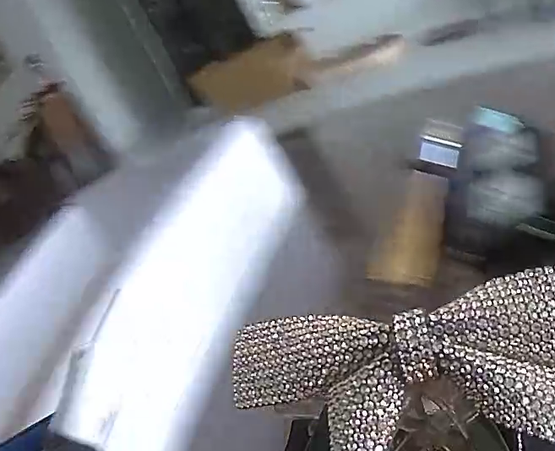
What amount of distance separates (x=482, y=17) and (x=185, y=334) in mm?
2815

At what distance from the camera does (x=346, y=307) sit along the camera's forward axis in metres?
0.347

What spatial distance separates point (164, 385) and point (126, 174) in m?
0.301

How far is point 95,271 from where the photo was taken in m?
0.681

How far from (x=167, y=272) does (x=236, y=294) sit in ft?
0.248

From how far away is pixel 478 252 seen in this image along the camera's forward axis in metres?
0.285

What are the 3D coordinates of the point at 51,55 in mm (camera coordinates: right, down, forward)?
(-2032, -1472, 4071)

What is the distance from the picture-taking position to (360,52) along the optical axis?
286.1 centimetres

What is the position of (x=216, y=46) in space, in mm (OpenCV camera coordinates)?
(-476, -1238, 3489)

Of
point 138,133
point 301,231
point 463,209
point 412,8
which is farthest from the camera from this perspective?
point 138,133

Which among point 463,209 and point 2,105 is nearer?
point 463,209

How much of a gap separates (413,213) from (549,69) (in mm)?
285

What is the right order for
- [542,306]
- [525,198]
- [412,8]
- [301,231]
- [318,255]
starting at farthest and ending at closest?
[412,8] → [301,231] → [318,255] → [525,198] → [542,306]

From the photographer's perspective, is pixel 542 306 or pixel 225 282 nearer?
pixel 542 306

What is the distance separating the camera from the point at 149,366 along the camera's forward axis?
354 millimetres

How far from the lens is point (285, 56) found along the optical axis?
2999mm

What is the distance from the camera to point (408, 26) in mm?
2852

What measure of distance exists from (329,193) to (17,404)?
0.431 metres

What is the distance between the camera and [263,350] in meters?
0.116

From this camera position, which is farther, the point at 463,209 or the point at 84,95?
the point at 84,95

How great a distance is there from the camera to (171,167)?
55.8cm

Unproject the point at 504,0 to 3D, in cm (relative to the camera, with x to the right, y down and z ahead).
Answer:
(115.7, -128.6, 249.4)

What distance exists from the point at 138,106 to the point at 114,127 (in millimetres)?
321
